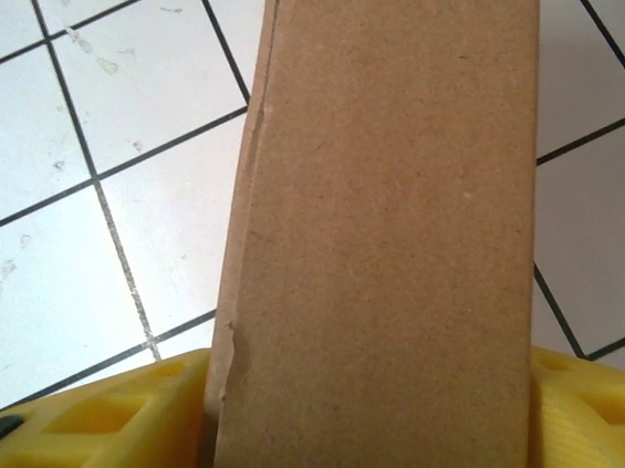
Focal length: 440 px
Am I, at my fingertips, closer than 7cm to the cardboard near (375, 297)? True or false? True
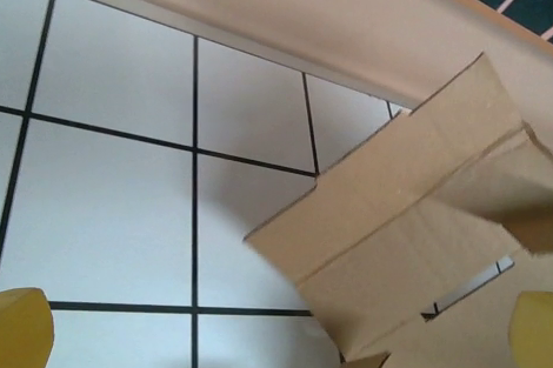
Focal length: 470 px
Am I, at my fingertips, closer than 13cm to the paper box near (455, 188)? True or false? False
